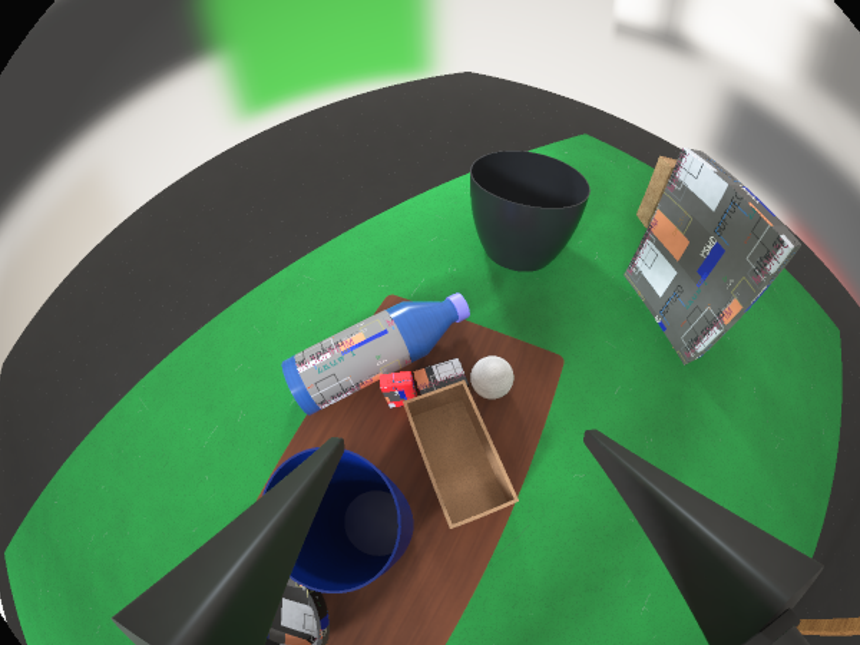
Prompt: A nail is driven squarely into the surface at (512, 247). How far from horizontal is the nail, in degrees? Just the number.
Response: 11

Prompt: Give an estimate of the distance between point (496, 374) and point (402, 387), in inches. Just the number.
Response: 3

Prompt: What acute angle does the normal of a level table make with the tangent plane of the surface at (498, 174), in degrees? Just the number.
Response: 4

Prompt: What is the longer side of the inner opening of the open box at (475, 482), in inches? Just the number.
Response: 4

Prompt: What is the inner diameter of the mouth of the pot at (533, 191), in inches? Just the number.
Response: 6

